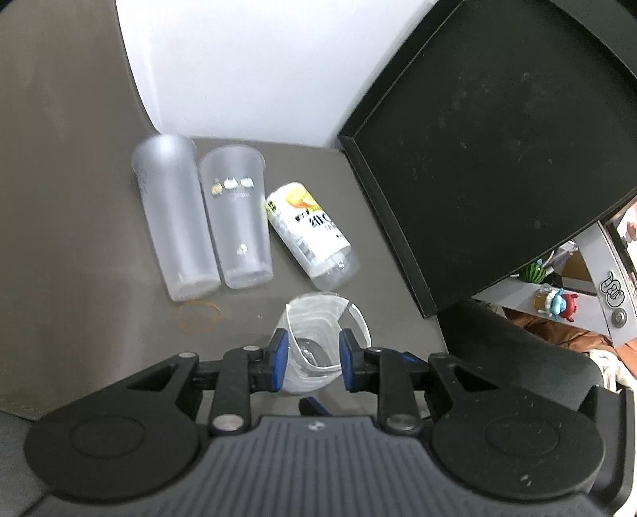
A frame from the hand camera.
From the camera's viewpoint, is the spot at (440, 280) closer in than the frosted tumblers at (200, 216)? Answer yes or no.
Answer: No.
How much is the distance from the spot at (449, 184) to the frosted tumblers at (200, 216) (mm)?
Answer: ~316 mm.
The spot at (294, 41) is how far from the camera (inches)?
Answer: ~13.1 in.
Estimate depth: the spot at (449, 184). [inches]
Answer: ~14.3 in.
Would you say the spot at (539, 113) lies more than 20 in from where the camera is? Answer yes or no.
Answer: No.
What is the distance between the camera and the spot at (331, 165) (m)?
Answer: ~0.469 m.
